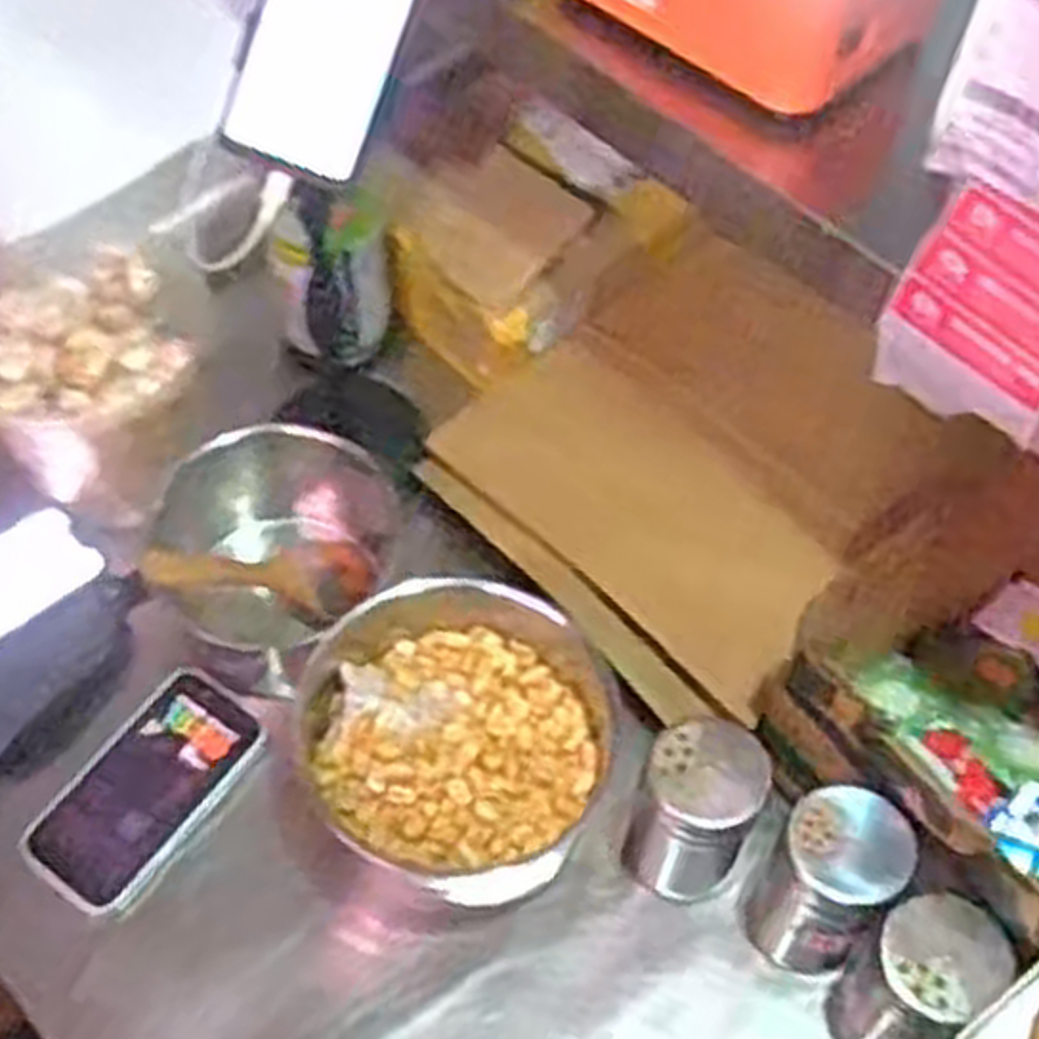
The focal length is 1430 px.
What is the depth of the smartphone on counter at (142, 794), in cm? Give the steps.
Edges: (235, 698), (56, 891)
Actual span ≈ 15.7 cm
Span in pixels = sqrt((235 - 56)^2 + (891 - 698)^2) = 263 px
Depth = focal length * actual span / span in pixels = 1430 * 15.7 / 263 = 85.4 cm
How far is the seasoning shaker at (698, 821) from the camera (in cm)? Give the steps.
Edges: (730, 720), (663, 899)
Actual span ≈ 10.5 cm
Span in pixels = sqrt((730 - 663)^2 + (899 - 720)^2) = 191 px
Depth = focal length * actual span / span in pixels = 1430 * 10.5 / 191 = 78.6 cm
